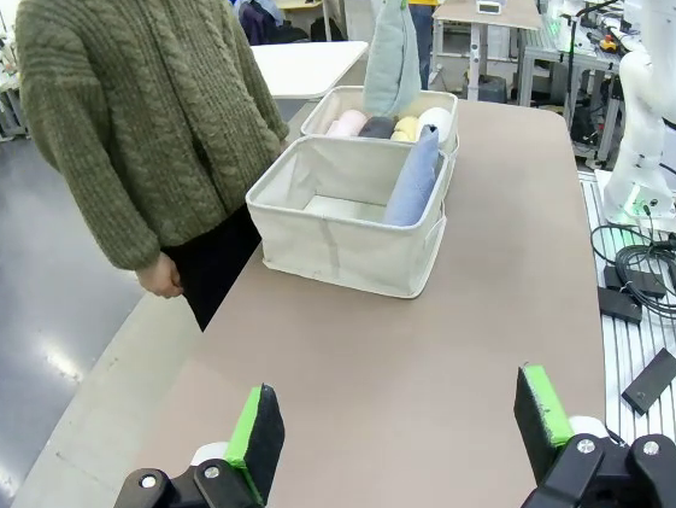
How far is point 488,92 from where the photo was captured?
2483mm

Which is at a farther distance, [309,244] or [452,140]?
[452,140]

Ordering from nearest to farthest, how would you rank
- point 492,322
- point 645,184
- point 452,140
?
point 492,322 → point 452,140 → point 645,184

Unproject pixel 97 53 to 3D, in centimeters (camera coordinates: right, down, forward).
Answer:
(-35.4, -29.4, 52.7)

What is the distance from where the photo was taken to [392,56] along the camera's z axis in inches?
21.59

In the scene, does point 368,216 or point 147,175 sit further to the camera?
point 368,216

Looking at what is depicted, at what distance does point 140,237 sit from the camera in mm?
649

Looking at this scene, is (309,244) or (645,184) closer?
(309,244)

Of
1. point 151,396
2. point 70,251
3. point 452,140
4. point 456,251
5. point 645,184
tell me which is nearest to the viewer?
point 456,251

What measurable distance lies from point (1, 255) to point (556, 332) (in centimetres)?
321.3

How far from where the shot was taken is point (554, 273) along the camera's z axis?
66.5cm

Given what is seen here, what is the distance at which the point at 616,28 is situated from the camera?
223.5 cm

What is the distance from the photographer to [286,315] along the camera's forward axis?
664 millimetres

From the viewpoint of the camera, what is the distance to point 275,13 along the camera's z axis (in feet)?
10.321

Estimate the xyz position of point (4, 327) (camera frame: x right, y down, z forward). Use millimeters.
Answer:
(-1861, 395, 1908)

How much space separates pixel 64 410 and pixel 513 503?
1.799m

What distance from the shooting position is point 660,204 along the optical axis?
900 mm

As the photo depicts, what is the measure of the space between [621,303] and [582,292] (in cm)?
21.8

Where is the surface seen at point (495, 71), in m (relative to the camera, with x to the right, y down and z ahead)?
(1.311, -1.533, 3.291)

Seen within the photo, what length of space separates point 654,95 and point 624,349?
546 mm

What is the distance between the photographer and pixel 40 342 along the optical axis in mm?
1816

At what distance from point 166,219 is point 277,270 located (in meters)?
0.217

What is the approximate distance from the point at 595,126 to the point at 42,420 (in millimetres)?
3478
